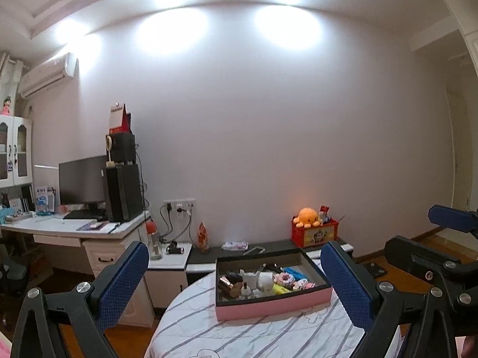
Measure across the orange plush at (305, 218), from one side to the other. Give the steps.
Actual size ~ 14.8 cm
Edges: (303, 208), (308, 228)
Size in pixels = sqrt((308 - 303)**2 + (228 - 208)**2) = 21 px
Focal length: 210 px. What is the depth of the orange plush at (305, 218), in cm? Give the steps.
Distance from the camera = focal length * actual size / size in pixels = 210 * 14.8 / 21 = 148.0 cm
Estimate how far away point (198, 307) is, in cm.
45.3
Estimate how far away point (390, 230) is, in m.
1.70
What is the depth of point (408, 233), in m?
1.72
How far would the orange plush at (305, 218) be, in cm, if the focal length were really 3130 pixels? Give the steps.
Distance from the camera = focal length * actual size / size in pixels = 3130 * 14.8 / 21 = 2205.9 cm
